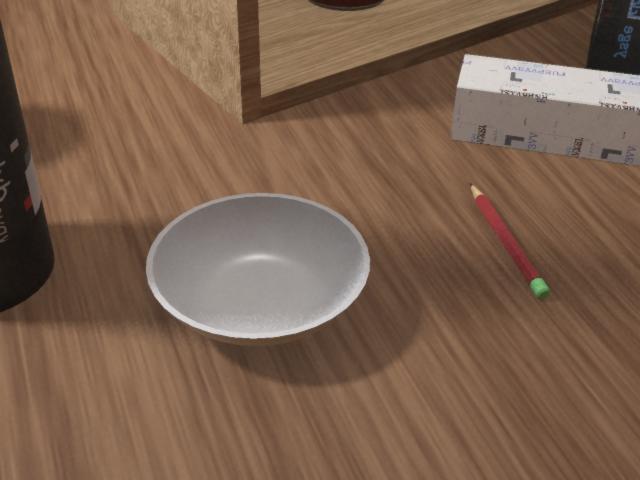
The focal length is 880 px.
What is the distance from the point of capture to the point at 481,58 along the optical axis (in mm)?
568

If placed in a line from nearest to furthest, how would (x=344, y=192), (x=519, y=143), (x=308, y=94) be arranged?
(x=344, y=192), (x=519, y=143), (x=308, y=94)

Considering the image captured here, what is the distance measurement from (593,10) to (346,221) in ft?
1.265

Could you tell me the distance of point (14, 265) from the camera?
42.7 cm

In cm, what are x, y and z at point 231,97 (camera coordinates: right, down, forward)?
(-5.8, -9.3, 57.4)

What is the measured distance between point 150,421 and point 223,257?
0.106 metres

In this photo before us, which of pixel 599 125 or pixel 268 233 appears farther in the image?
pixel 599 125

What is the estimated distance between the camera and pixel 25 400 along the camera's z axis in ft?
1.285

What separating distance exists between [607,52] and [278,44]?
22.7 centimetres

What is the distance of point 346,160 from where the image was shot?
0.544 m

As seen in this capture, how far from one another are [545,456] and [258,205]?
7.62 inches

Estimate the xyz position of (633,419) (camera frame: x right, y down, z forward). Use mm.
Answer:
(139, 79, 389)

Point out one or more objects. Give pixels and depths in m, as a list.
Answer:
- bowl (258, 268): 0.457 m

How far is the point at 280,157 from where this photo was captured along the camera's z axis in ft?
1.789

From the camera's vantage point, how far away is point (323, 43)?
634 millimetres

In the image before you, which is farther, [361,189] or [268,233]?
[361,189]

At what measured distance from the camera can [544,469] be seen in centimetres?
36.7

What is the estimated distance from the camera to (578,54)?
2.161ft
